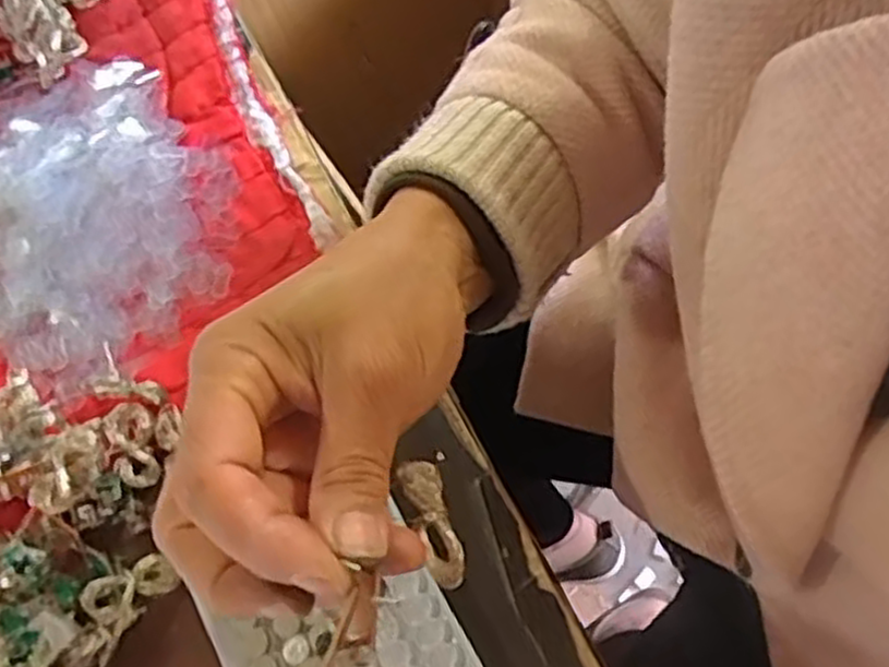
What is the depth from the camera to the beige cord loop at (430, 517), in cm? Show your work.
Edges: (409, 460), (458, 588)
Actual size across the view ≈ 4.1 cm
Size in pixels = √((458 - 409)² + (588 - 460)²) = 137 px
Focal length ≈ 810 px
Distance from the camera = focal length × actual size / size in pixels = 810 × 4.1 / 137 = 24.2 cm
